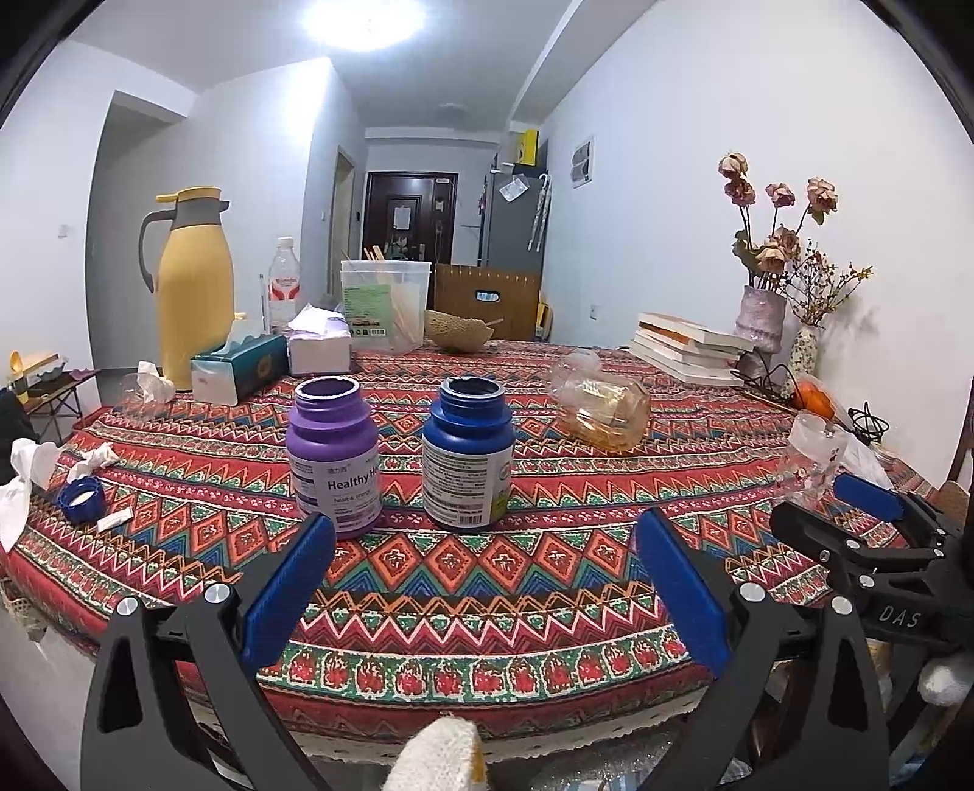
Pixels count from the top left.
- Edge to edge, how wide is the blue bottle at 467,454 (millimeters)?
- Approx. 58 mm.
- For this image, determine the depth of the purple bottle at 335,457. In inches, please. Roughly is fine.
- Approx. 8 in.
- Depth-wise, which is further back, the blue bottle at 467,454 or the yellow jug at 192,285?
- The yellow jug.
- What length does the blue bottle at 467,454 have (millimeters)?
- Approx. 106 mm.
